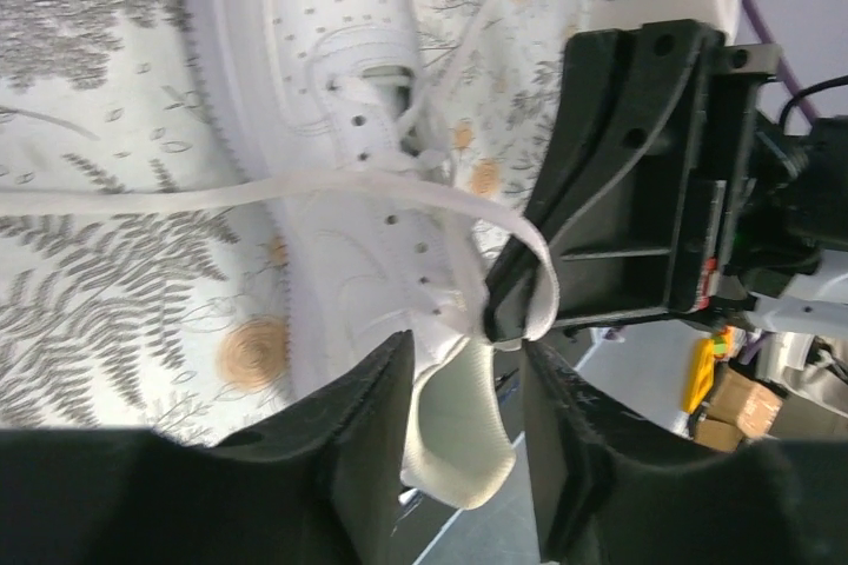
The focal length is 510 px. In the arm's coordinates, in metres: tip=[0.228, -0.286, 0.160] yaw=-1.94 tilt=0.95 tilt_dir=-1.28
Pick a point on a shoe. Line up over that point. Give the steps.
Shoe: pixel (322, 94)
Spot straight below the gripper: (240, 254)
Offset right in the image ~ 0.010 m
Offset up in the image ~ 0.071 m
Image right, in the arm's axes = (cos(yaw), sin(yaw)) = (cos(-1.94), sin(-1.94)) = (-0.361, -0.933)
Image up, in the arm's axes = (-sin(yaw), cos(yaw)) = (0.933, -0.361)
Move = offset right * image right + offset up * image up = 0.010 * (-0.361, -0.933) + 0.071 * (0.933, -0.361) = (0.063, -0.035) m
New position = tip + move = (0.228, -0.286) + (0.063, -0.035) = (0.291, -0.321) m
Distance to move = sqrt(0.063**2 + (-0.035)**2) = 0.072 m
Already lined up (within 0.02 m)? 0.072 >= 0.02, so no
